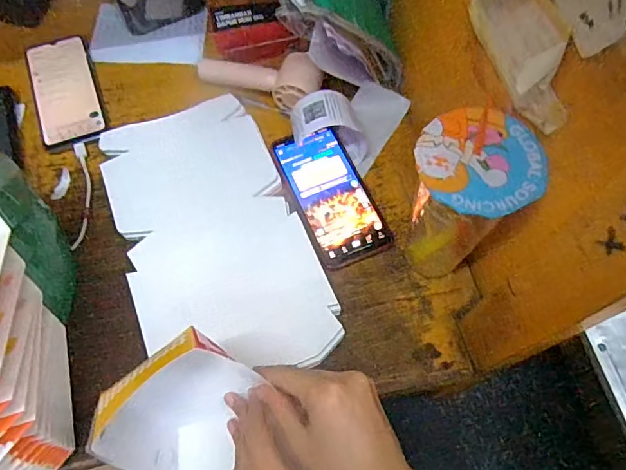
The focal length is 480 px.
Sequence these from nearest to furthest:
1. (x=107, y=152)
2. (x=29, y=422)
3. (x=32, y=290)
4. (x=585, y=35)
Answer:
1. (x=585, y=35)
2. (x=29, y=422)
3. (x=32, y=290)
4. (x=107, y=152)

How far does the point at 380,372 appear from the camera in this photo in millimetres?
459

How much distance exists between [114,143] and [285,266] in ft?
0.821

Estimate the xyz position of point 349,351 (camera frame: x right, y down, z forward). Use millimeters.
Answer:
(35, 112, 465)

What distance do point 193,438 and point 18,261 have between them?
20.9 cm

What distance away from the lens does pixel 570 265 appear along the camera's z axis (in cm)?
28.8

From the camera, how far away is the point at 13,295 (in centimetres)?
35.8

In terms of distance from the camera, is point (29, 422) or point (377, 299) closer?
point (29, 422)

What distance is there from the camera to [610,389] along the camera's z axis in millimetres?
470

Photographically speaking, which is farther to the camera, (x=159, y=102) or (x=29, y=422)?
(x=159, y=102)

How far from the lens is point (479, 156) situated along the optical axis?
1.145 feet

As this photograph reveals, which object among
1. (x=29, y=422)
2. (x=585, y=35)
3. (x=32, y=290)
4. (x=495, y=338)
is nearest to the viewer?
(x=585, y=35)

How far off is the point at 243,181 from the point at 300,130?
84 millimetres

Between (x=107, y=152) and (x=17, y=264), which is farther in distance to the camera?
(x=107, y=152)

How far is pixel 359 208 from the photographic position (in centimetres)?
51.7

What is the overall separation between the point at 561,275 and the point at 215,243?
32.7 cm

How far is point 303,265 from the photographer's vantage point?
0.489 meters

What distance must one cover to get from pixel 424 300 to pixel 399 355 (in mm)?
61

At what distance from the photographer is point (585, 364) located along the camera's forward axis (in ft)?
1.580

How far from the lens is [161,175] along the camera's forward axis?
53.4 centimetres

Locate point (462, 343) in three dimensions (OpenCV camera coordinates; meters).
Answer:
(0.144, 0.104, 0.469)

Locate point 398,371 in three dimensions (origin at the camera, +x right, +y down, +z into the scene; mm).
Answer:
(81, 129, 459)

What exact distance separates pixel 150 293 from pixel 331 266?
0.182m
